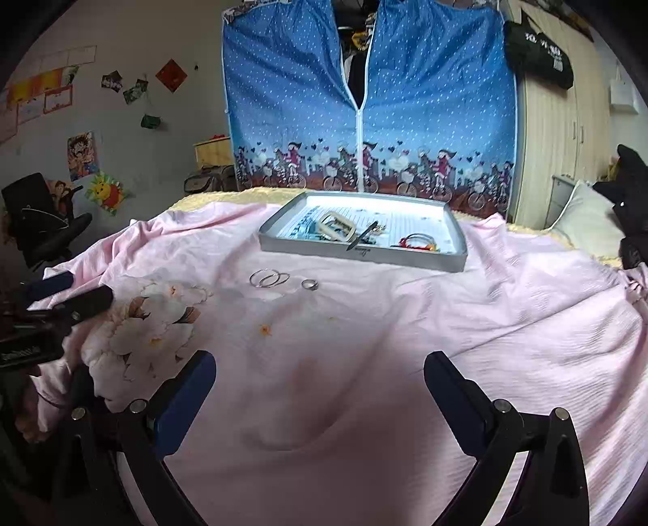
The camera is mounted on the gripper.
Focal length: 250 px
* **distance between the tray at column 364, row 253 and the spot at pixel column 501, row 426:** 13.0 inches
* **camera depth of the bedspread at column 485, row 323:** 9.4 inches
* **the tray at column 364, row 253 behind the spot at pixel column 366, row 348 (depth):** 6.2 inches
